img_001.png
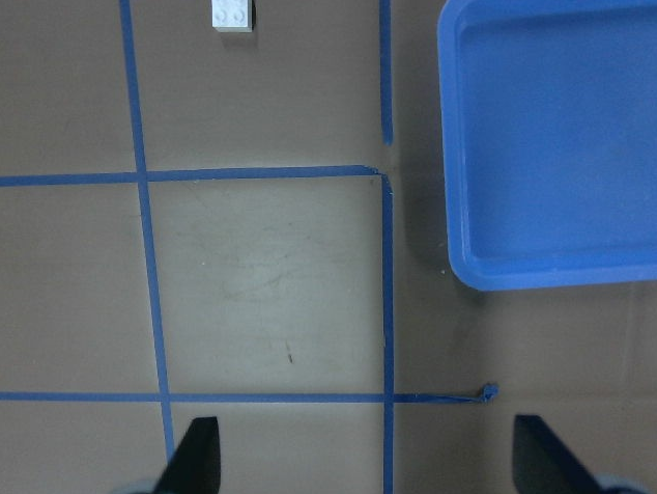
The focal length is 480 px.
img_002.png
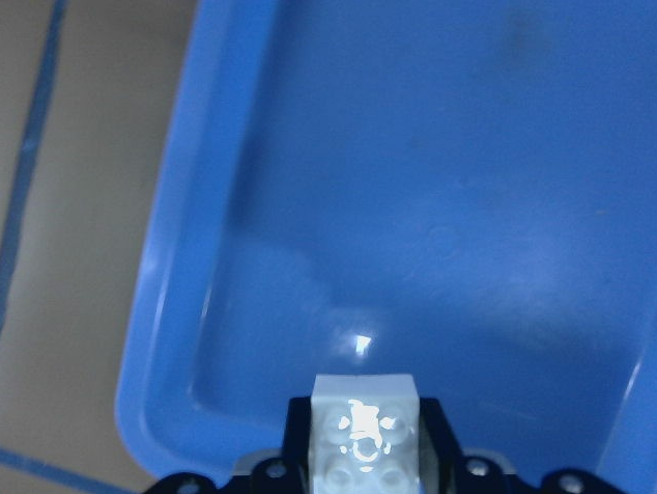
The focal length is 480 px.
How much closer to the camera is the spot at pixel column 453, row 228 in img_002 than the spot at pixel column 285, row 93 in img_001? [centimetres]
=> 22.2 centimeters
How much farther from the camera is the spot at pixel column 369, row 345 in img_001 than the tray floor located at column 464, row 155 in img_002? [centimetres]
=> 27.1 centimeters
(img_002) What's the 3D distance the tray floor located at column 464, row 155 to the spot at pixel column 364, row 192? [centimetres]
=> 4.5 centimeters
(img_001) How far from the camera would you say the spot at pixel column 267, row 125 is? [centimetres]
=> 43.4 centimeters
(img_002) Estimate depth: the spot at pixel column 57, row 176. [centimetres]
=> 20.7 centimeters
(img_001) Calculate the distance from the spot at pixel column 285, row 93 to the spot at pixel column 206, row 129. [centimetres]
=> 7.9 centimeters
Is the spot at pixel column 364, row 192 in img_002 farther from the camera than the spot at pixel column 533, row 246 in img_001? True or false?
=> false
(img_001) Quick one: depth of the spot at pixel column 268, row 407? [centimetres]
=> 49.2 centimeters
